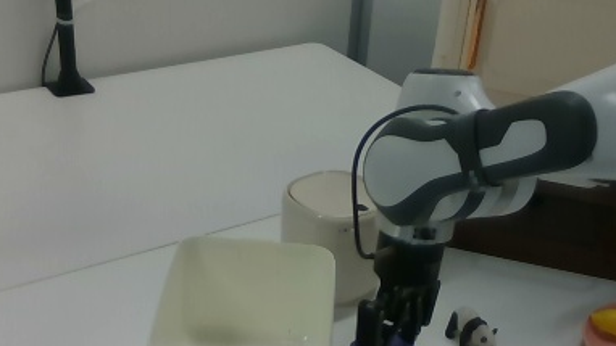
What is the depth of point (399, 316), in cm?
108.6
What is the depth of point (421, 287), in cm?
106.7
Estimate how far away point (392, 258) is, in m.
1.057
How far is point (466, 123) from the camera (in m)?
0.829
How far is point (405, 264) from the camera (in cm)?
105.4
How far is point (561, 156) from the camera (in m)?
0.766
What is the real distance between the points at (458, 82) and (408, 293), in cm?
24.7
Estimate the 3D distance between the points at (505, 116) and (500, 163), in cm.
3.8
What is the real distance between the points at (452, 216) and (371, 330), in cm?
19.0
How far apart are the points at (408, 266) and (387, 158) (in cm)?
19.2
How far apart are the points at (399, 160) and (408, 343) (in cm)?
33.5
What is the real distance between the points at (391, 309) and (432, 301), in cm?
9.3
